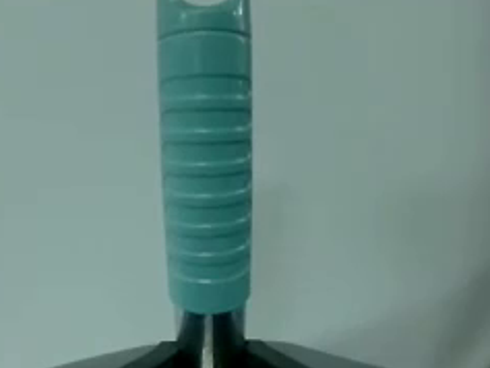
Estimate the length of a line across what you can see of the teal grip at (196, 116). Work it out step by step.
True span ≈ 2.5 cm
Endpoints: (159, 118), (250, 115)
Span in the image = √((250 - 159)² + (118 - 115)²) = 91 px
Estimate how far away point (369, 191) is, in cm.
24.1
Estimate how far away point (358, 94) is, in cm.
21.5
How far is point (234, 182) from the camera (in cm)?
8.5
